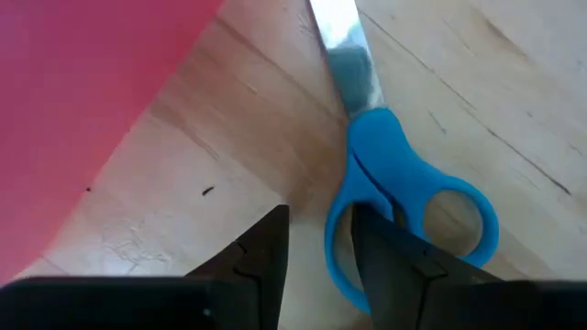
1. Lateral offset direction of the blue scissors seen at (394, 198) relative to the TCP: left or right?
right
